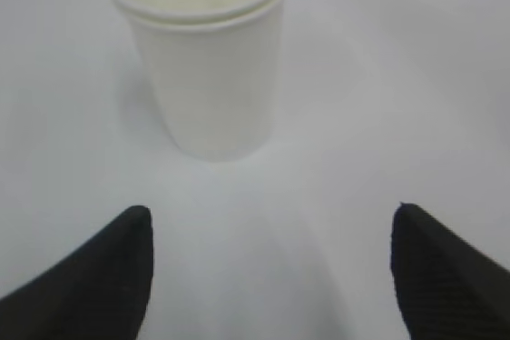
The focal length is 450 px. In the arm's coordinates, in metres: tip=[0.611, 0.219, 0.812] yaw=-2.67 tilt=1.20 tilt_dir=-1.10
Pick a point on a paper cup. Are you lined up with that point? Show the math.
Paper cup: pixel (205, 40)
Going straight down, the gripper lands at: (272, 332)
Gap right in the image ≈ -0.023 m
Gap up in the image ≈ 0.063 m
Image right, in the arm's axes = (cos(yaw), sin(yaw)) = (cos(-2.67), sin(-2.67)) = (-0.891, -0.454)
Image up, in the arm's axes = (-sin(yaw), cos(yaw)) = (0.454, -0.891)
Move = gap right × image right + gap up × image up = -0.023 × (-0.891, -0.454) + 0.063 × (0.454, -0.891) = (0.049, -0.046) m
Target = tip + move = (0.611, 0.219) + (0.049, -0.046) = (0.660, 0.173) m
Distance to move = √(0.049² + (-0.046)²) = 0.067 m
Lined up (within 0.02 m)? 0.067 ≥ 0.02, so no
